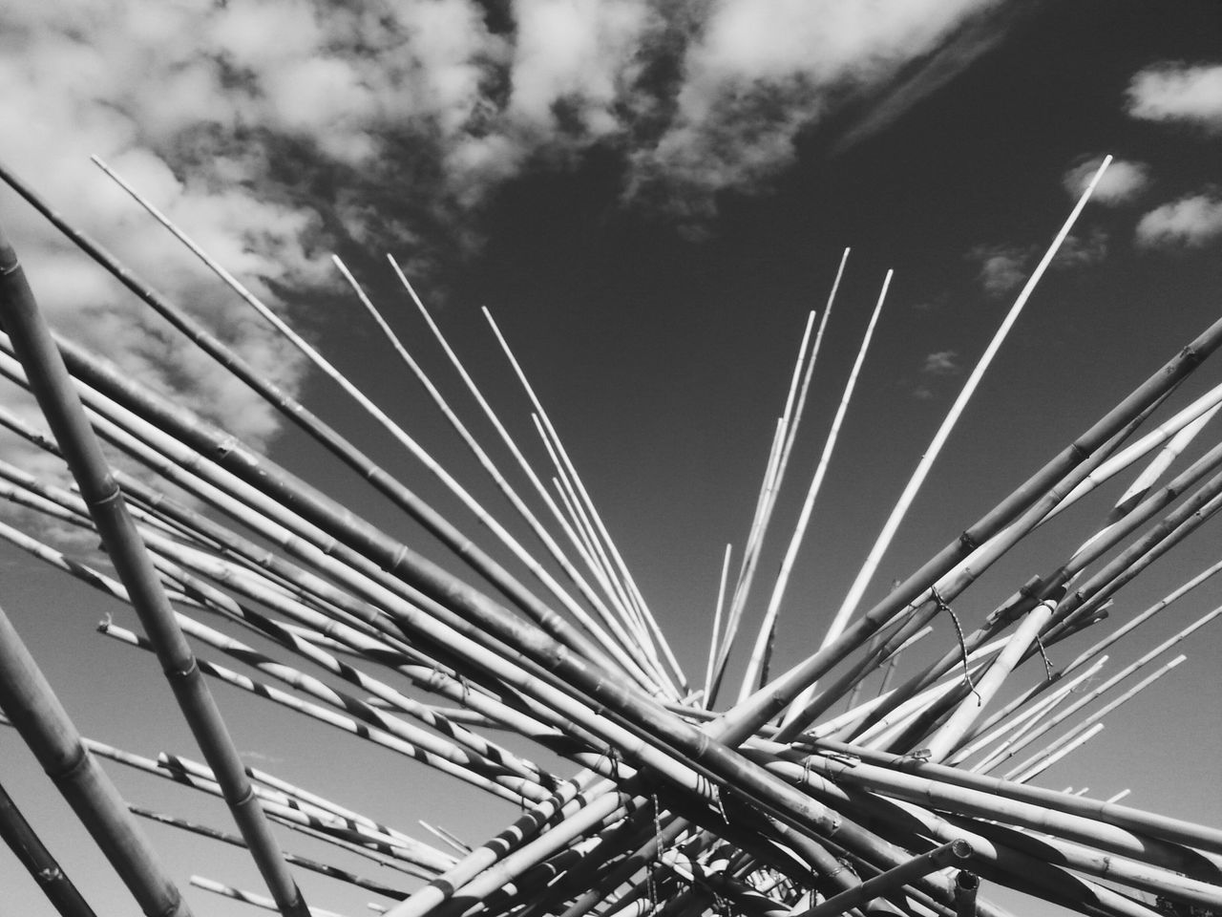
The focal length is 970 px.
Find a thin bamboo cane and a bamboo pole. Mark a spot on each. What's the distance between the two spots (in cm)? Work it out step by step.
Thin bamboo cane: pixel (488, 615), depth ≈ 215.3 cm
Bamboo pole: pixel (952, 419), depth ≈ 350.4 cm
Gap in the image plane ≈ 158.7 cm
Depth gap = 350.4 - 215.3 = 135.1 cm
Straight-line distance = sqrt(gap in the image plane^2 + depth gap^2) = sqrt(158.7^2 + 135.1^2) = 208.4 cm
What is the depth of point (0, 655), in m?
1.666
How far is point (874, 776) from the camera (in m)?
2.676
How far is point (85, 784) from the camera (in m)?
1.770
